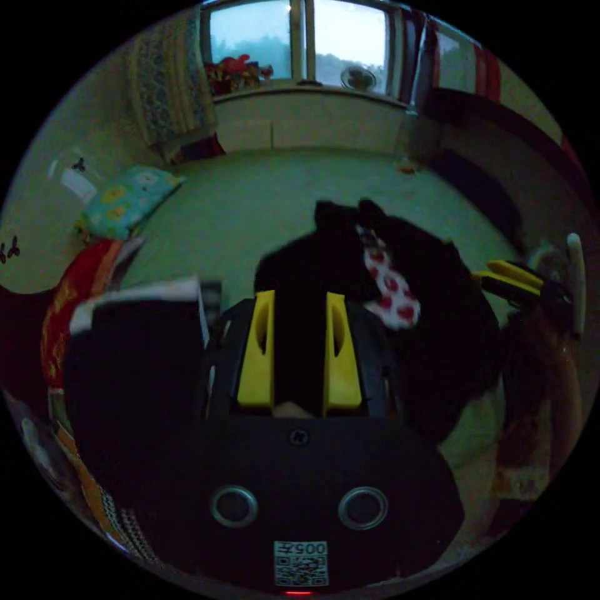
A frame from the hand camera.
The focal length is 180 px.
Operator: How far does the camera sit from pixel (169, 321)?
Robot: around 23.5 centimetres
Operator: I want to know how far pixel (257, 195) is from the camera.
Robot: around 66.8 centimetres
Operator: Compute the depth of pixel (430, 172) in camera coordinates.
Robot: around 101.6 centimetres
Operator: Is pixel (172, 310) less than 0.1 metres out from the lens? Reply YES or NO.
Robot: NO
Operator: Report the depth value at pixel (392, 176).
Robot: around 84.2 centimetres
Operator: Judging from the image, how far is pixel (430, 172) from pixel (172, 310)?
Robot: around 195.0 centimetres
